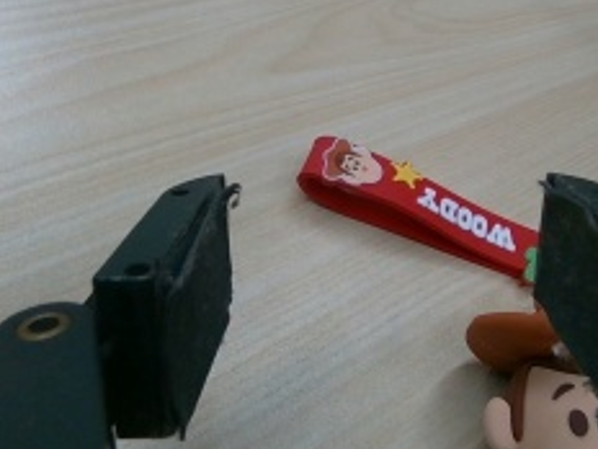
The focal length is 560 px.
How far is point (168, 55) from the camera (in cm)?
19.7
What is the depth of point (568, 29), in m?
0.275
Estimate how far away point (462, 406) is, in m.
0.132
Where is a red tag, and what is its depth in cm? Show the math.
Position in the image: (369, 187)
Endpoints: (410, 239), (432, 181)
Span in the image = √((432 − 410)² + (239 − 181)²) = 62 px
Physical span ≈ 1.8 cm
Distance from the camera = focal length × physical span ÷ span in the image = 560 × 1.8 ÷ 62 = 16.3 cm
